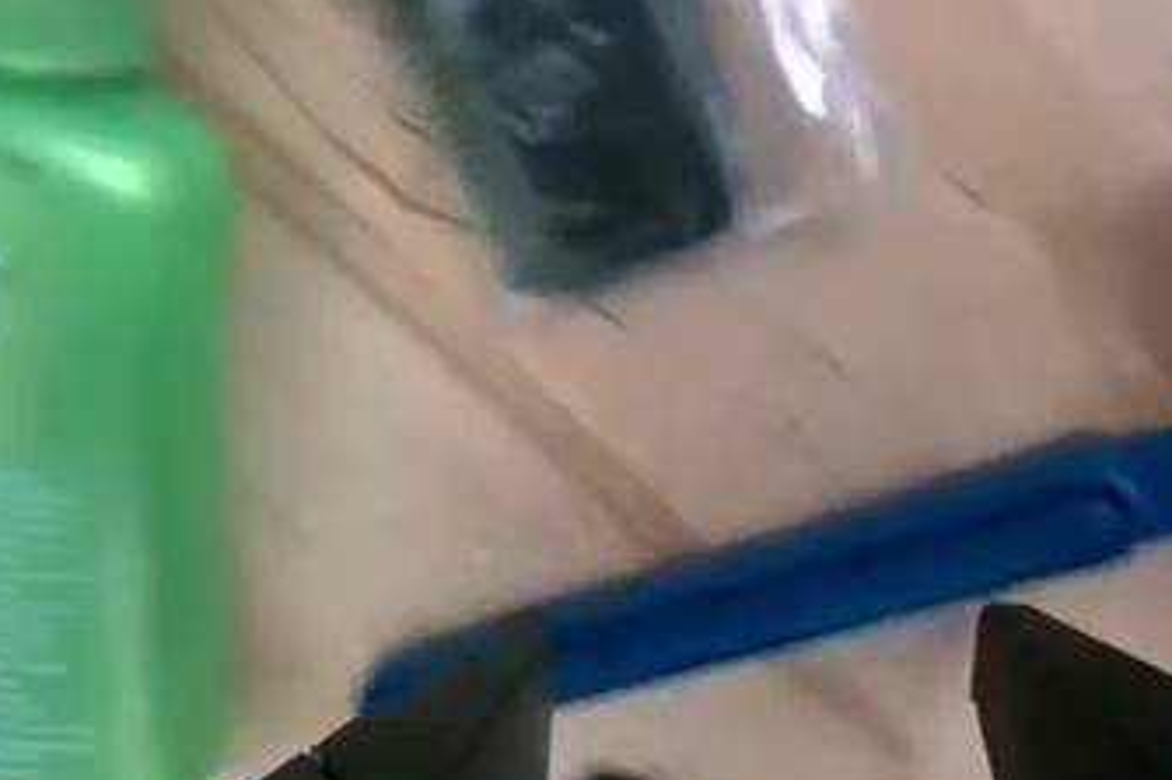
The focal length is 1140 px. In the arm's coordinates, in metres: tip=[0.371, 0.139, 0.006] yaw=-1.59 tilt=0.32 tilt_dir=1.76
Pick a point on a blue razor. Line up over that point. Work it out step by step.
Blue razor: at (1005, 522)
Going straight down, the gripper lands at: (785, 647)
Offset right in the image ≈ 0.019 m
Offset up in the image ≈ 0.016 m
Image right, in the arm's axes = (cos(yaw), sin(yaw)) = (cos(-1.59), sin(-1.59)) = (-0.019, -1.000)
Image up, in the arm's axes = (-sin(yaw), cos(yaw)) = (1.000, -0.019)
Move = offset right × image right + offset up × image up = 0.019 × (-0.019, -1.000) + 0.016 × (1.000, -0.019) = (0.016, -0.019) m
New position = tip + move = (0.371, 0.139) + (0.016, -0.019) = (0.387, 0.120) m
Length of the move = √(0.016² + (-0.019)²) = 0.025 m
Lined up before the move (within 0.02 m)? 0.025 ≥ 0.02, so no
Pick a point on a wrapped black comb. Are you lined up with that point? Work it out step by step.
Wrapped black comb: at (551, 33)
Going straight down, the gripper lands at: (785, 647)
Offset right in the image ≈ -0.023 m
Offset up in the image ≈ 0.055 m
Image right, in the arm's axes = (cos(yaw), sin(yaw)) = (cos(-1.59), sin(-1.59)) = (-0.019, -1.000)
Image up, in the arm's axes = (-sin(yaw), cos(yaw)) = (1.000, -0.019)
Move = offset right × image right + offset up × image up = -0.023 × (-0.019, -1.000) + 0.055 × (1.000, -0.019) = (0.055, 0.022) m
New position = tip + move = (0.371, 0.139) + (0.055, 0.022) = (0.426, 0.161) m
Length of the move = √(0.055² + 0.022²) = 0.059 m
Lined up (within 0.02 m)? 0.059 ≥ 0.02, so no
